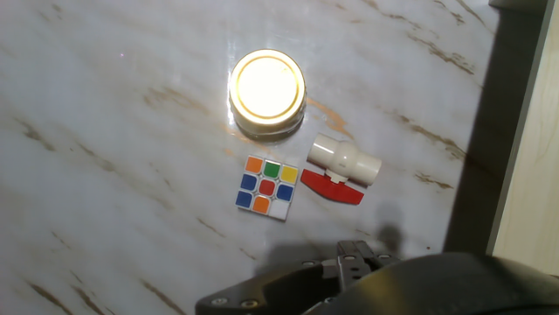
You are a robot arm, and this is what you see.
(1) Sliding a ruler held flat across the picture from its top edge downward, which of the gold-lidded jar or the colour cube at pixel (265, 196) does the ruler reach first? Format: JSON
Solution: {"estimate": "the gold-lidded jar"}
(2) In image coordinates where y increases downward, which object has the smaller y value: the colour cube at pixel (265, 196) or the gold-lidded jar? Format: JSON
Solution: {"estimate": "the gold-lidded jar"}
